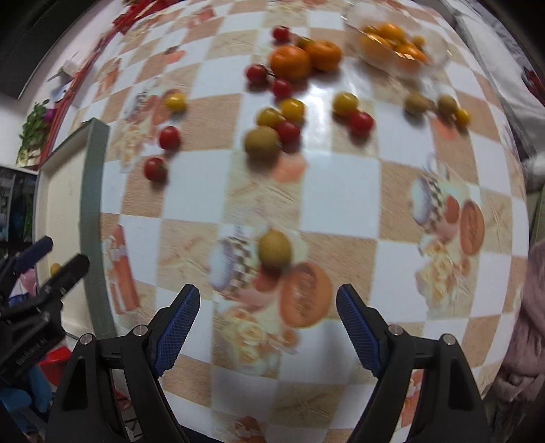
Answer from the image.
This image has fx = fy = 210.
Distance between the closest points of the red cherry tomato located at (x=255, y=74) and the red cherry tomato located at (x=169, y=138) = 3 inches
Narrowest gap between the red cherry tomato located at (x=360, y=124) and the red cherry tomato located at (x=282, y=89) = 2 inches
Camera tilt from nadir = 10 degrees
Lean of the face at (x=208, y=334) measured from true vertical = 90 degrees
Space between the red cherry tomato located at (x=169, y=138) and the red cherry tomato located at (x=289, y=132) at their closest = 4 inches
